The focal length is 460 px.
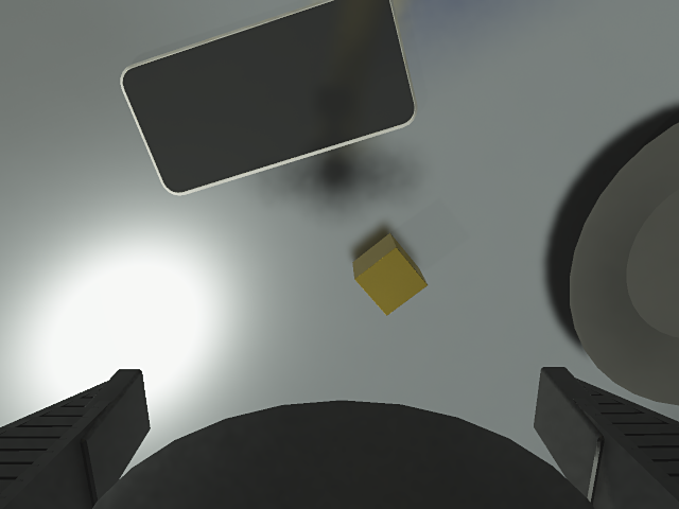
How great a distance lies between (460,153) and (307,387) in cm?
18.5

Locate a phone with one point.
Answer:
(272, 92)

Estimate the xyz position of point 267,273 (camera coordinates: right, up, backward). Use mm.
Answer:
(-45, -12, -291)

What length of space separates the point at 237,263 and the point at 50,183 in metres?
0.12

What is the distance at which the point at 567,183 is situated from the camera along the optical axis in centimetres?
27.6

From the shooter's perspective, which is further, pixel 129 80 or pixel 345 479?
pixel 129 80

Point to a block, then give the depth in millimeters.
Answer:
(388, 275), 260 millimeters

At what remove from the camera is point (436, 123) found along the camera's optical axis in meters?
0.26

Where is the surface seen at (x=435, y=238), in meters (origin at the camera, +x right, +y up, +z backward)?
(0.060, 0.010, -0.285)

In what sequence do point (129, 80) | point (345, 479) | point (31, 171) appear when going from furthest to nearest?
point (31, 171), point (129, 80), point (345, 479)

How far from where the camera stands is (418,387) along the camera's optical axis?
318 mm

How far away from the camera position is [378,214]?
280 millimetres

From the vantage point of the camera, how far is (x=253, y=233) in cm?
28.3

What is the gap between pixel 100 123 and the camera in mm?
262

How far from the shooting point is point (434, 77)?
256 millimetres

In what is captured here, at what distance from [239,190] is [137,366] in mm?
142

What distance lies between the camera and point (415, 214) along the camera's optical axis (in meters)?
0.28

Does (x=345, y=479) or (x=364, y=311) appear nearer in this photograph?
(x=345, y=479)
